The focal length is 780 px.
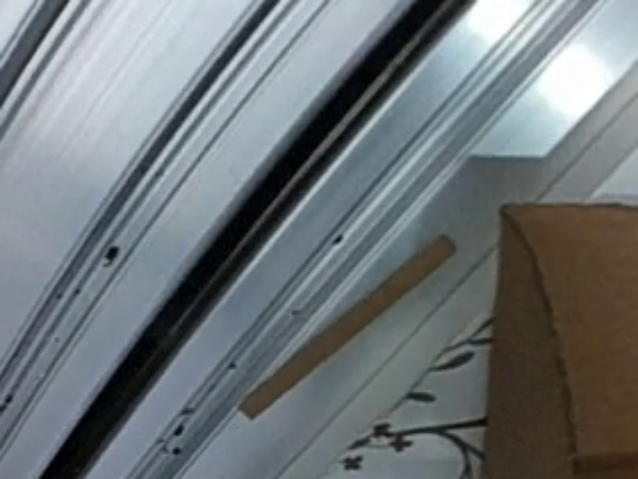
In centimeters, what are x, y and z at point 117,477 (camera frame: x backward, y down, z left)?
(-18.1, 5.7, 5.0)

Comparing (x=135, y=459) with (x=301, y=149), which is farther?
(x=135, y=459)

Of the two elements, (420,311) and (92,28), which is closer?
(92,28)

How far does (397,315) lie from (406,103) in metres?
0.044

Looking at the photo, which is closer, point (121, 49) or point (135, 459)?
point (121, 49)

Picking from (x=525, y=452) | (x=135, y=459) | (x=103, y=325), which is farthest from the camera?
(x=135, y=459)

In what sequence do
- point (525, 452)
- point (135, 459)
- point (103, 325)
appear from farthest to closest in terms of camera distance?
point (135, 459), point (103, 325), point (525, 452)

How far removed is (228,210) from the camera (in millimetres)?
136

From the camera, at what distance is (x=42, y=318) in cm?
14.4

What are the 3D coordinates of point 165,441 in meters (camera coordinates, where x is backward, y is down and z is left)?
(-0.176, 0.047, 0.037)

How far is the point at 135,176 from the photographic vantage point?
0.440ft

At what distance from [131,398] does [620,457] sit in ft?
0.356

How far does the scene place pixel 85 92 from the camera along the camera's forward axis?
12.8 cm

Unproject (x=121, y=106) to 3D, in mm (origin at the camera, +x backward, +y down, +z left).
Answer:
(-129, -23, 34)

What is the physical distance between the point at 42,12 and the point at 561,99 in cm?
9.5

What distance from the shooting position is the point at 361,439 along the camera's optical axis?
15.3 centimetres

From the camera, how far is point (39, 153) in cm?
13.2

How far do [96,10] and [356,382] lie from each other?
9.3cm

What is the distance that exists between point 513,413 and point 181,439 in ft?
0.269

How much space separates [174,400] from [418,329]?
58 millimetres

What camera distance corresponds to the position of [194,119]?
0.427ft

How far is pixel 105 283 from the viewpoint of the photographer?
141mm

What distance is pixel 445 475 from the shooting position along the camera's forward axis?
0.157 m
